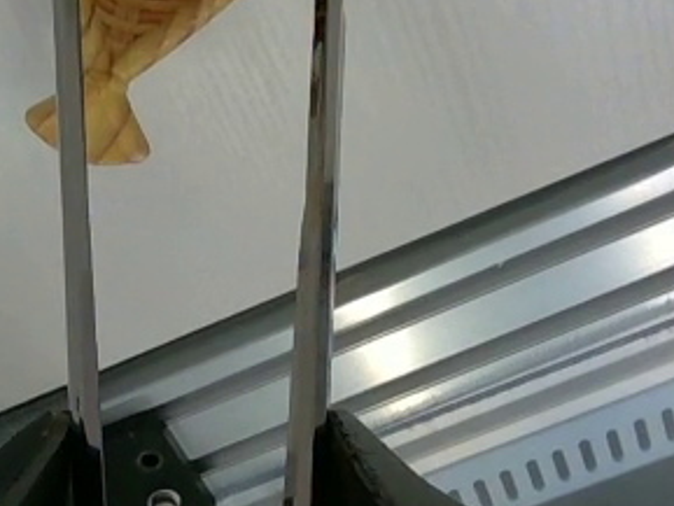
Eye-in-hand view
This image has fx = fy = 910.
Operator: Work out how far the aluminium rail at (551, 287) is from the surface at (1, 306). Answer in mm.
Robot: 196 mm.
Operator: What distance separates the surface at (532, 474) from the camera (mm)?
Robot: 384 mm.
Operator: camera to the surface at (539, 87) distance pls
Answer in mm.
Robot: 305 mm.
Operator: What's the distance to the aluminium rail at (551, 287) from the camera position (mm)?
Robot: 343 mm.
